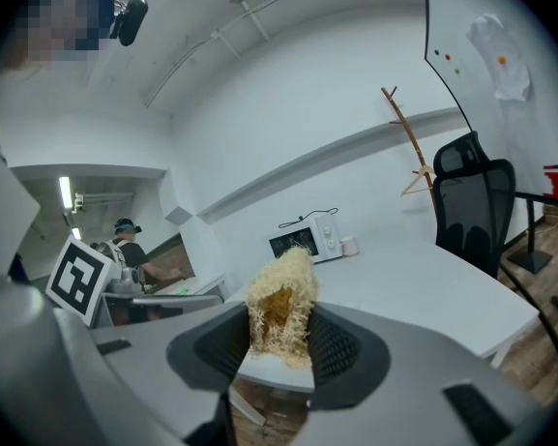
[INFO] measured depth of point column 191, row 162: 153.3 cm.
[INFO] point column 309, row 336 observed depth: 8.8 cm.
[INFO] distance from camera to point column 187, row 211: 151.4 cm.
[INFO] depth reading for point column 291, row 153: 111.2 cm.
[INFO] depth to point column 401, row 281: 34.8 cm.
